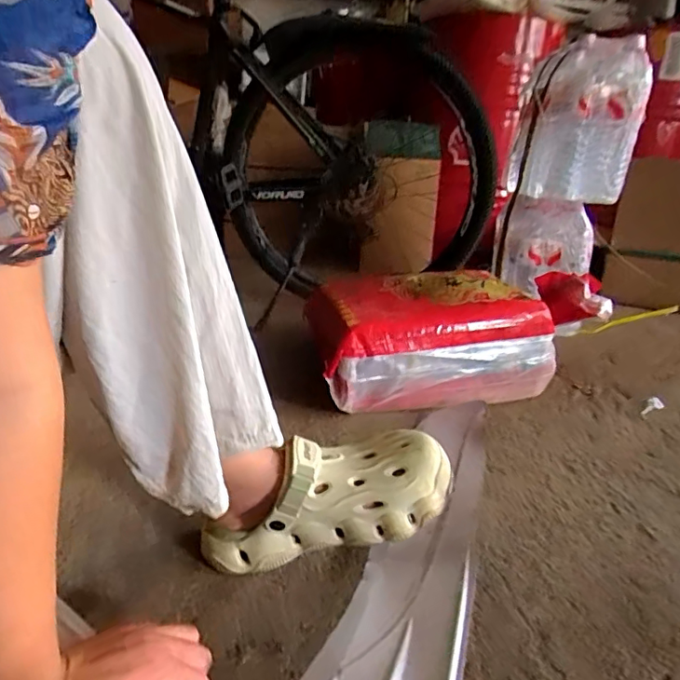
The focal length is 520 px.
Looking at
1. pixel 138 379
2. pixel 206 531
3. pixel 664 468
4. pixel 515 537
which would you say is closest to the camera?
pixel 138 379

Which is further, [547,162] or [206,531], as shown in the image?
[547,162]

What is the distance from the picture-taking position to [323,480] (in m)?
0.503

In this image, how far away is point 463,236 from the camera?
121.1 cm

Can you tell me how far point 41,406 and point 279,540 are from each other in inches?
12.52

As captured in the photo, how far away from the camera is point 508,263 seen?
4.203 ft

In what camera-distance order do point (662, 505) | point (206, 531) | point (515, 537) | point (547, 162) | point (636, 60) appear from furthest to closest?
point (547, 162) → point (636, 60) → point (662, 505) → point (515, 537) → point (206, 531)

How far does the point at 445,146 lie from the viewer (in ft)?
6.100

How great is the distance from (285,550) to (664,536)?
17.96 inches

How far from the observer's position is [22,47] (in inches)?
8.05

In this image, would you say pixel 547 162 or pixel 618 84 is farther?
pixel 547 162

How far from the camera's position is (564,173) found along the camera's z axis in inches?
44.04

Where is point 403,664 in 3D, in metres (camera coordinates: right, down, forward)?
(0.048, 0.242, 0.388)

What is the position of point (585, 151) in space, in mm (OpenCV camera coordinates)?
(508, -390, 1078)

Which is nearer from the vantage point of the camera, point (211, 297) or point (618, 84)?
point (211, 297)

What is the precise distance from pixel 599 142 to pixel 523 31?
3.213ft

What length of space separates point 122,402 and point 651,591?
0.558 m

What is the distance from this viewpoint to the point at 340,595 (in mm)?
523

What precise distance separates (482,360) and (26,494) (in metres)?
0.707

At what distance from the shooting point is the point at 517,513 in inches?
25.53

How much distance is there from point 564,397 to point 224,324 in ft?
2.482

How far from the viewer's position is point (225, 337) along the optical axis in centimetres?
37.3

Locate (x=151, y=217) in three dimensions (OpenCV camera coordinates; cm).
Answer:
(-11.4, -7.4, 31.4)
